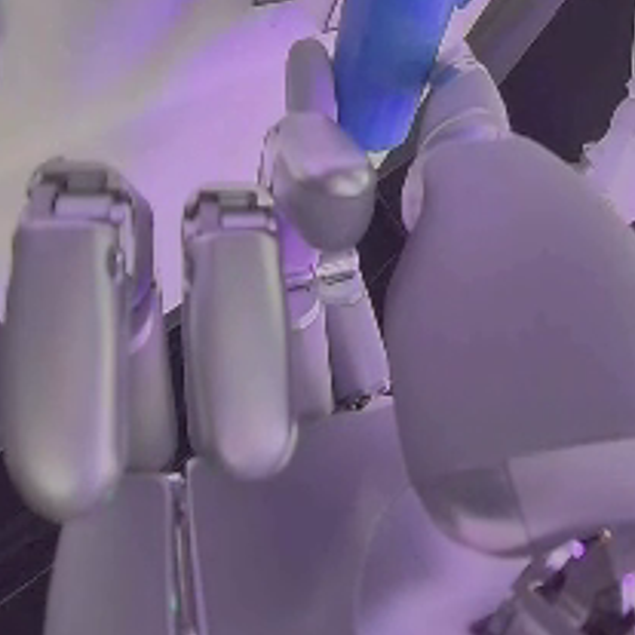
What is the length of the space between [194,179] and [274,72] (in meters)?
0.066

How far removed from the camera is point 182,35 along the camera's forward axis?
126 mm

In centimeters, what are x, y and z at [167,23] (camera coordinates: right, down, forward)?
(-5.3, -7.3, 11.8)

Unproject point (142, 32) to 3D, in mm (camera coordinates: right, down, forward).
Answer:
(-60, -68, 115)

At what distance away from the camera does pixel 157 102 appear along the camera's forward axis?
0.485ft

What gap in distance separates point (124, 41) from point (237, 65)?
2.21 inches

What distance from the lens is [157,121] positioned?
0.156 metres

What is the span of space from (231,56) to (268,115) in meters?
0.053

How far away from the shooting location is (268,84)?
18.2 cm

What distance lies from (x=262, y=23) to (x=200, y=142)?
0.202 ft

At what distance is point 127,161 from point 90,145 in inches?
0.92

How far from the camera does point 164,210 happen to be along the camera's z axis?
0.215m

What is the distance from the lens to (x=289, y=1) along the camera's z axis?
139 mm

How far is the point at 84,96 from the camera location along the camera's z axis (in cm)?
12.1

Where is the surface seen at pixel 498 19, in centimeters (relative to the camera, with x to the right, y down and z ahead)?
(19.0, -24.7, 35.7)

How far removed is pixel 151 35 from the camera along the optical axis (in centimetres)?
11.8

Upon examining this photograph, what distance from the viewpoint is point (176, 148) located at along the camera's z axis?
0.181 meters
